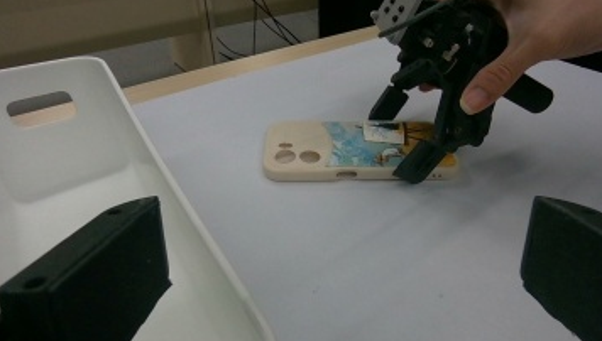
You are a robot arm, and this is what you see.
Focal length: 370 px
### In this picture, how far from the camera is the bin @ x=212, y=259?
141 mm

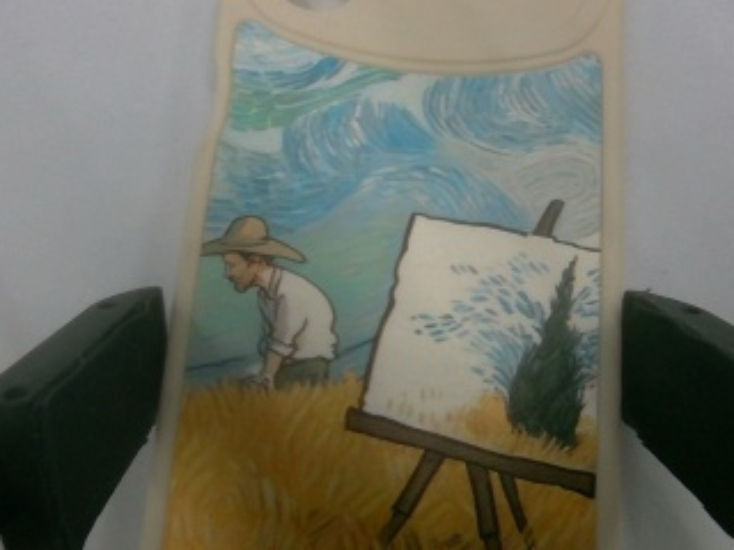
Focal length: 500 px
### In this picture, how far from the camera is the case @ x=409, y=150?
94 mm

